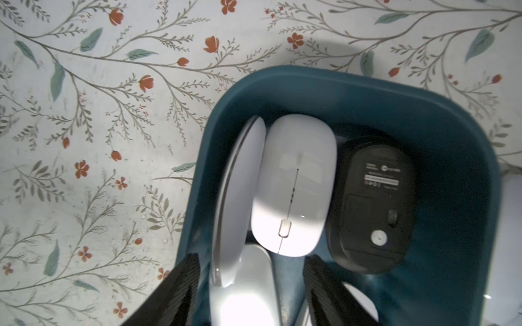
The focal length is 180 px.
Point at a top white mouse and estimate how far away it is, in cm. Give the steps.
Position in the image: (292, 197)
Endpoints: (281, 254), (308, 116)
Size in the image = √((308 − 281)² + (254 − 116)²) = 141 px
Real size ≈ 10.5 cm
Distance = focal length × real size ÷ size in the image = 180 × 10.5 ÷ 141 = 13.4 cm
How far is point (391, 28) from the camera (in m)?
0.162
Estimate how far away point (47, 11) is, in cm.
18.8
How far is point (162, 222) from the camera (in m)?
0.175
